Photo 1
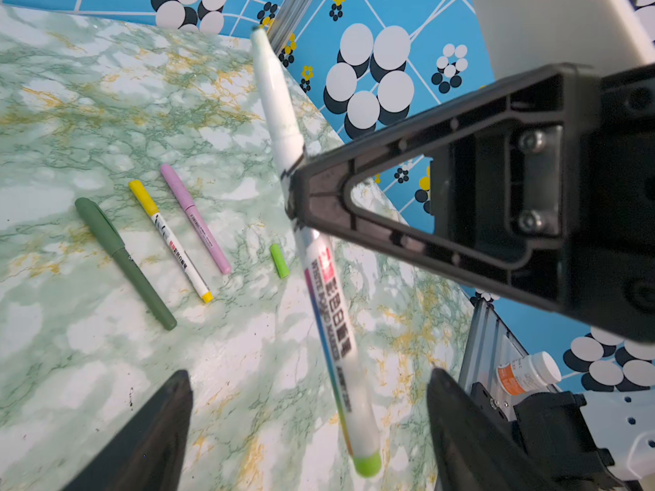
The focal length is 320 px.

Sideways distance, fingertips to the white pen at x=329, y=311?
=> Around 0.7 cm right.
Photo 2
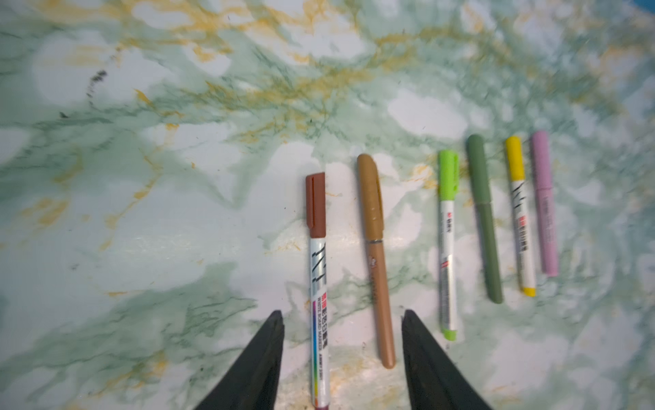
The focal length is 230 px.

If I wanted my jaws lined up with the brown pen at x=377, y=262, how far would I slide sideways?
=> 2.7 cm right to line up with the brown pen at x=377, y=262.
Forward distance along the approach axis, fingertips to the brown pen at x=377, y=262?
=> Roughly 6.0 cm ahead of the tips.
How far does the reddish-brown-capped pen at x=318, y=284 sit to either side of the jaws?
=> It's 1.4 cm left.
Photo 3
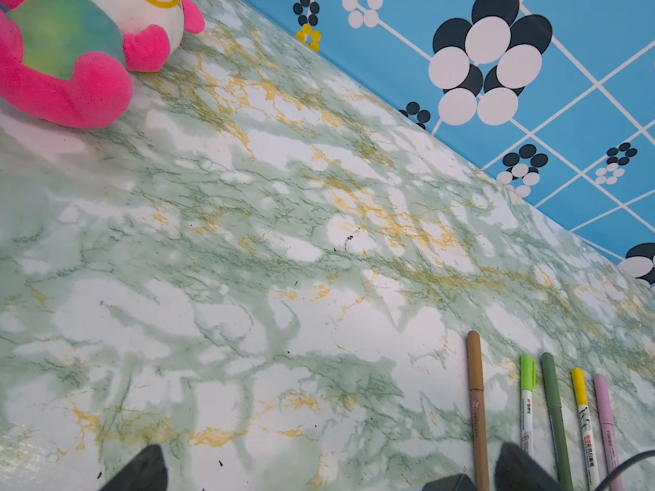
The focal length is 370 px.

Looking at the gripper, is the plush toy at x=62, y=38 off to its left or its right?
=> That's left.
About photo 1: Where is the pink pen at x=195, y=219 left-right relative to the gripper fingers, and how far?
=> 12.0 cm left, more or less.
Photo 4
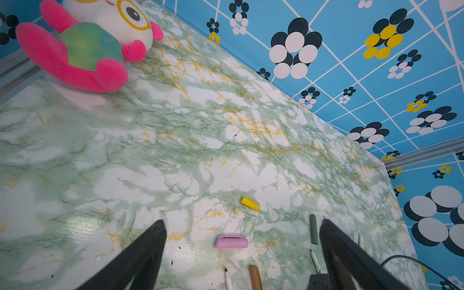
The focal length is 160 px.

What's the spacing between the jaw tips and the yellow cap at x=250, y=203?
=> The fingertips are 23.5 cm from the yellow cap at x=250, y=203.
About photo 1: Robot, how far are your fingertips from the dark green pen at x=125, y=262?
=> I'd put it at 25.1 cm.
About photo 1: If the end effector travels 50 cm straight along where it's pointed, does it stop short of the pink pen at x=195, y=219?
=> No
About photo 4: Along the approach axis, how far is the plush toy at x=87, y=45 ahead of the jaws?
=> The plush toy at x=87, y=45: 19.8 cm.
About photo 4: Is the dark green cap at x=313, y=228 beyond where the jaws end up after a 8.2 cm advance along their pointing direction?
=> Yes
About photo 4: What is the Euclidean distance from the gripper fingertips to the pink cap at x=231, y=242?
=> Around 21.0 cm, I'd say.
